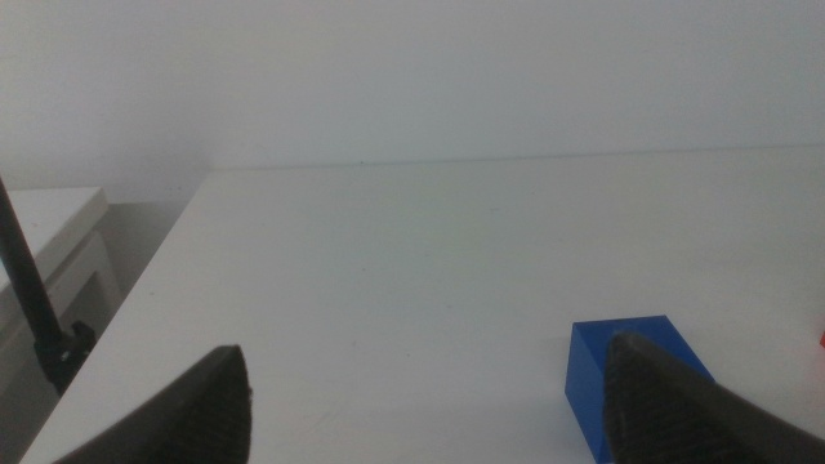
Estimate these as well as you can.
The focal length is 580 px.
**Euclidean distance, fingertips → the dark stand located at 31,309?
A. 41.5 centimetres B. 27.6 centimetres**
A

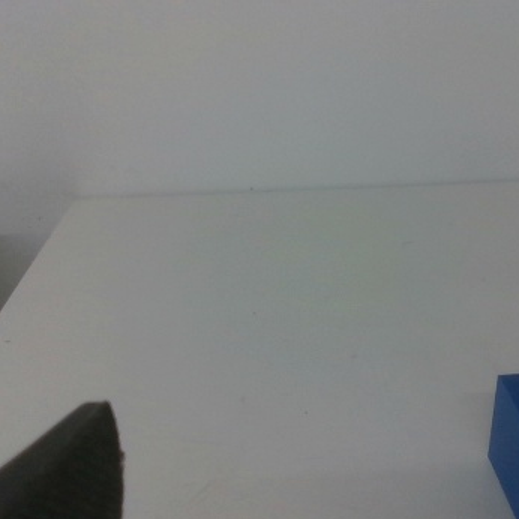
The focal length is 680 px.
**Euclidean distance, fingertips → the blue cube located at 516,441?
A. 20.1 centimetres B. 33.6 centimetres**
A

